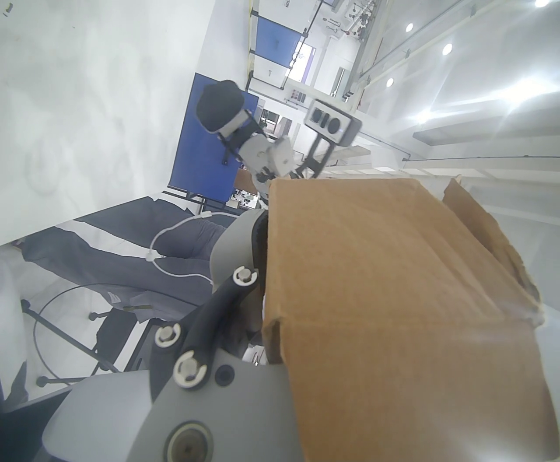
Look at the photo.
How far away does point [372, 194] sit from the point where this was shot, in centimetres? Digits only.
10
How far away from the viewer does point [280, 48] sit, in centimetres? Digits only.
411
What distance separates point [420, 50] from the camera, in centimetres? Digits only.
403
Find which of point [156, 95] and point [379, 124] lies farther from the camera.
point [379, 124]
